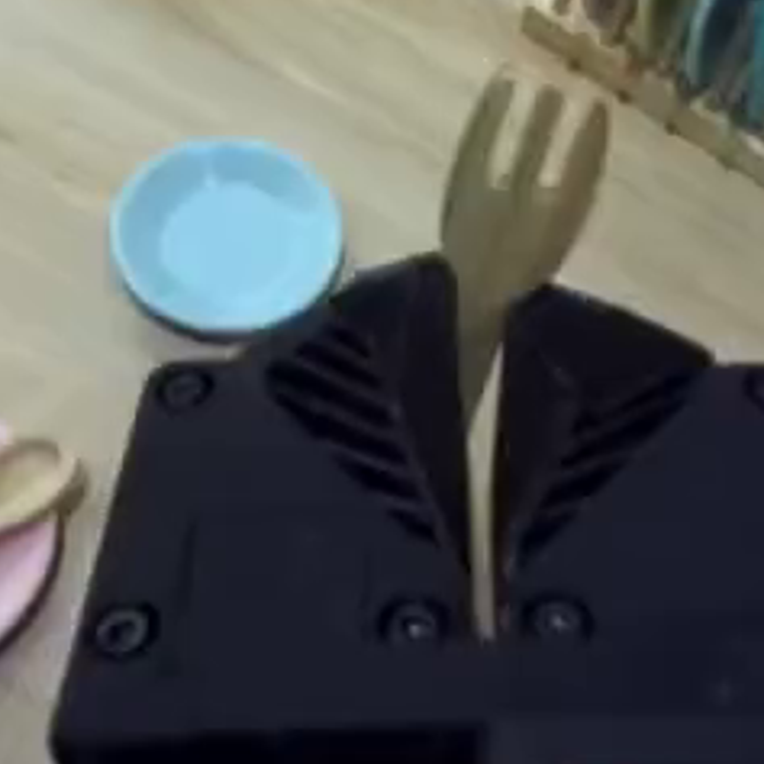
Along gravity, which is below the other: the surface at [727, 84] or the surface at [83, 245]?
Of the surface at [727, 84] and the surface at [83, 245], the surface at [83, 245] is lower.
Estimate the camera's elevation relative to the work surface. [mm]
The lens's height over the work surface is 362 millimeters.
